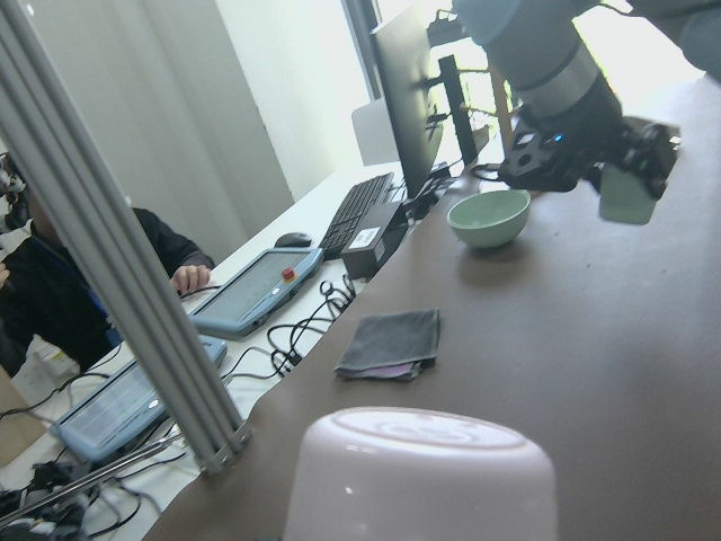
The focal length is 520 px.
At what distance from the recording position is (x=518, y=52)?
1.539 feet

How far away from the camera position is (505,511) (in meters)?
0.107

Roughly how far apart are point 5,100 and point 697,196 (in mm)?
876

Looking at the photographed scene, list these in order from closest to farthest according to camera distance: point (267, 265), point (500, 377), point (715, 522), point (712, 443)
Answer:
point (715, 522) < point (712, 443) < point (500, 377) < point (267, 265)

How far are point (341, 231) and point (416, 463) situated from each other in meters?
1.238

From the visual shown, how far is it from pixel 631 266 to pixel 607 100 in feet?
0.910

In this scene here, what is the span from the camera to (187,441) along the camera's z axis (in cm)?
58.9

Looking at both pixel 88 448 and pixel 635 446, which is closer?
pixel 635 446

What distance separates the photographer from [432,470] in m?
0.107

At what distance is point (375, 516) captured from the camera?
0.340 feet

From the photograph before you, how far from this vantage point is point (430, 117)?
1246 millimetres

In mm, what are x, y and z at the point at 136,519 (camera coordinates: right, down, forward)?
(-322, 352, 751)

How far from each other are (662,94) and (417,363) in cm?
96.4

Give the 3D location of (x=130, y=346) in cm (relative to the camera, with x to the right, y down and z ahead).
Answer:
(-23.7, 7.5, 53.8)

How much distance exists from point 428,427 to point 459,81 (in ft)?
3.952

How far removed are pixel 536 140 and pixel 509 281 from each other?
0.886ft

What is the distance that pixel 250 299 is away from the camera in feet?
3.872

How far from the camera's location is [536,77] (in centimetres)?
48.5

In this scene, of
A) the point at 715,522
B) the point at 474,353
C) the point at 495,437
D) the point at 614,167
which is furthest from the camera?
the point at 474,353

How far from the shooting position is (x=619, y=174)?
1.834 ft

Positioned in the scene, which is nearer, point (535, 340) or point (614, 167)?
point (614, 167)

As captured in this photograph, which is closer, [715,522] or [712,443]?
[715,522]

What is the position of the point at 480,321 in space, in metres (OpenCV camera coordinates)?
(0.161, 0.065, 0.705)
